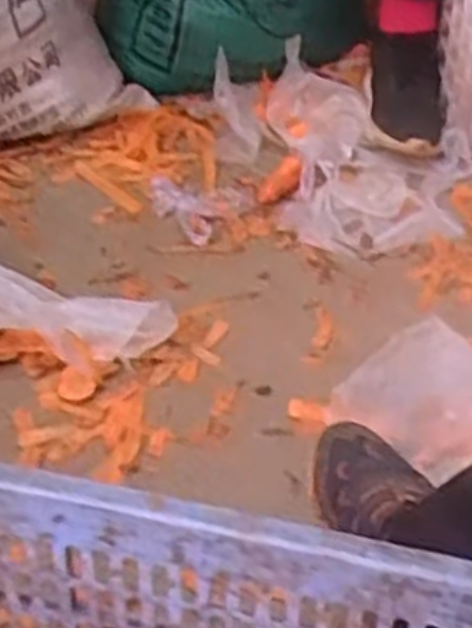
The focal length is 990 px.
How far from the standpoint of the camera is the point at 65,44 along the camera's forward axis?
1223 mm

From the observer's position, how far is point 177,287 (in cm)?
105.0

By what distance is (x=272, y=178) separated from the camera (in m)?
1.16

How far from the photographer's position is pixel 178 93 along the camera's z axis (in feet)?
4.32

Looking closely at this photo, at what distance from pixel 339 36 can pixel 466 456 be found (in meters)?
0.71

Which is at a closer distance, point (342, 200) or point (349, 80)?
point (342, 200)

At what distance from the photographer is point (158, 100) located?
131.1 centimetres

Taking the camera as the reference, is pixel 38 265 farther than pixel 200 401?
Yes

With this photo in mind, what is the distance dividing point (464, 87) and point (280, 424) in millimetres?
516

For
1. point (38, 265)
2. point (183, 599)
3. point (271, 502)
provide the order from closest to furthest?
point (183, 599), point (271, 502), point (38, 265)

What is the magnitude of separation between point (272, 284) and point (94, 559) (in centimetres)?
54.1

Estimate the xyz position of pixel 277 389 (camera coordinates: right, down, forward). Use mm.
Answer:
(39, 69, 944)

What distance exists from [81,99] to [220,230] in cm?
28.9

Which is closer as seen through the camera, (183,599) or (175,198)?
(183,599)

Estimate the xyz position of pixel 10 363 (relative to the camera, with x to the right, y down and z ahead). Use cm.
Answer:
(-20.8, 4.3, 96.6)

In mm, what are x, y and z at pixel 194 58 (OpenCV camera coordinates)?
(-56, -334, 1276)

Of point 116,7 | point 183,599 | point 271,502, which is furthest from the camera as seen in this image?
point 116,7

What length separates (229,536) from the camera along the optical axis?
20.36 inches

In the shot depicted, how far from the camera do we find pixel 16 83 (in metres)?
1.19

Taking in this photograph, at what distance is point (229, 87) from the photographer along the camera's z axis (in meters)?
1.28

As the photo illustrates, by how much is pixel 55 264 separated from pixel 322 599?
2.075ft

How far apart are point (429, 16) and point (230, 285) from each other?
48.4 centimetres

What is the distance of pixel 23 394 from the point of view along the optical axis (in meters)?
0.94
